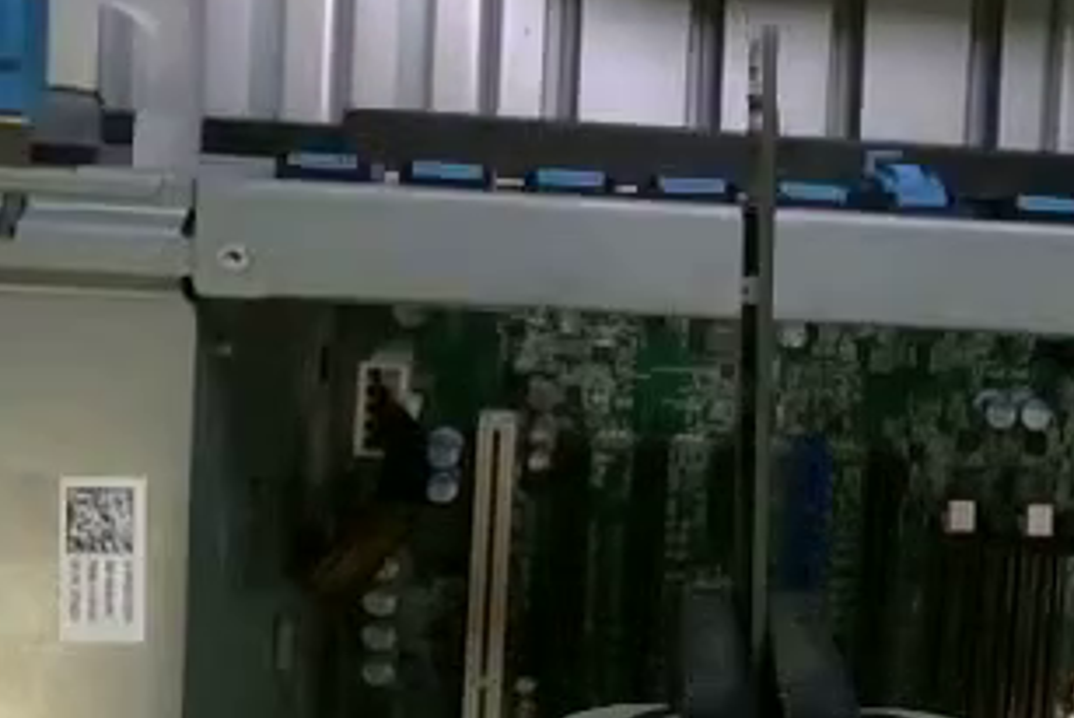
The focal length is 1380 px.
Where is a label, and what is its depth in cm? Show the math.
Position in the image: (103, 509)
Edge pixels: (103, 478), (103, 639)
Size in pixels = 639 - 478 = 161 px
Physical size ≈ 2.5 cm
Distance = focal length × physical size / size in pixels = 1380 × 2.5 / 161 = 21.4 cm
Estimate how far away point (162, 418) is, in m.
0.209
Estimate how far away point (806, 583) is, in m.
0.368
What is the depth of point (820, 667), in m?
0.129
